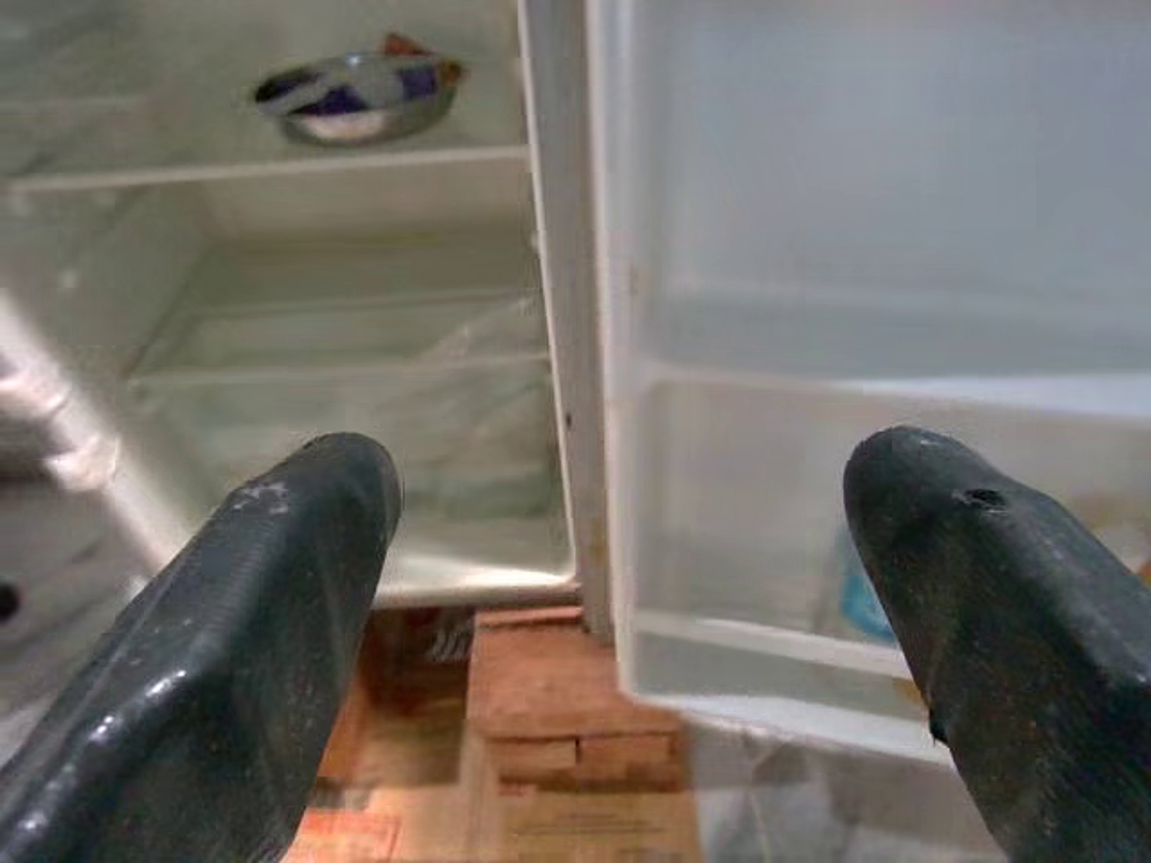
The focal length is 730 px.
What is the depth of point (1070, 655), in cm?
6.1
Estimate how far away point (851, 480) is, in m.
0.10
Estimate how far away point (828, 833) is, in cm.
80.1
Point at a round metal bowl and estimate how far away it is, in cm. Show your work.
Pixel: (351, 94)
Endpoints: (268, 115), (459, 83)
Size in pixels = sqrt((459 - 268)^2 + (115 - 83)^2) = 194 px
Physical size: about 14.4 cm
Depth = focal length * physical size / size in pixels = 730 * 14.4 / 194 = 54.2 cm
